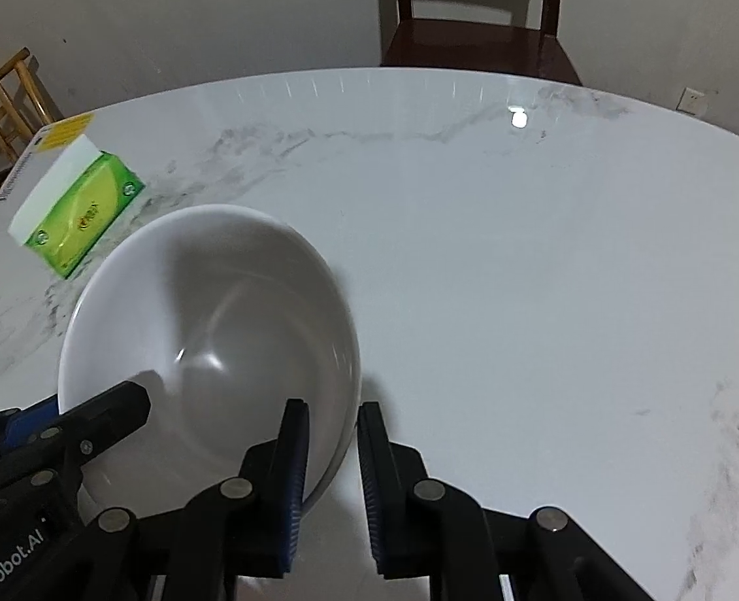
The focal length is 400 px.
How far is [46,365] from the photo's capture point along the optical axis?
0.294 m

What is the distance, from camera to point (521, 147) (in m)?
0.331

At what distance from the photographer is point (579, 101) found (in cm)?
35.3

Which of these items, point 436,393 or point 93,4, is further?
point 93,4

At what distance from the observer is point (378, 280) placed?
0.951ft

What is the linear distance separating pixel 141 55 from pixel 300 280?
1215 millimetres

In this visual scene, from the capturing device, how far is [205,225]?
0.443ft

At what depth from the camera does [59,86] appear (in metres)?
0.938

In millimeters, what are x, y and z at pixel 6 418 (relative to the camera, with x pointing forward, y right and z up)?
(103, -139, -46)

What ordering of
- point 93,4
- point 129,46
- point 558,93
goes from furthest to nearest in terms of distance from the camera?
point 129,46 → point 93,4 → point 558,93

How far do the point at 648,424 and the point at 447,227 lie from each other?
0.212m

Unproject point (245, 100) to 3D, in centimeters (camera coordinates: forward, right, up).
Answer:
(41.3, -14.1, 23.6)

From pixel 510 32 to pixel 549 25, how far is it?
96 mm

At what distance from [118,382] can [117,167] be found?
293mm

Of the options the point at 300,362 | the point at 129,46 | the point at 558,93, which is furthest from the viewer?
the point at 129,46

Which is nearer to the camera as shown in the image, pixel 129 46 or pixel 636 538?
pixel 636 538

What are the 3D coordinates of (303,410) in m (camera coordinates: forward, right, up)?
(0.109, -0.018, -0.031)

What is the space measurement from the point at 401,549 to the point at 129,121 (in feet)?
1.920

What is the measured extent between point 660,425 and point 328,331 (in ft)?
0.805

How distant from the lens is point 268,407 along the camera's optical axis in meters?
0.160

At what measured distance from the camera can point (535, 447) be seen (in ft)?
0.745

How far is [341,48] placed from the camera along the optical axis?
90.3 centimetres

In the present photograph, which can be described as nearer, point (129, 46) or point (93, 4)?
point (93, 4)
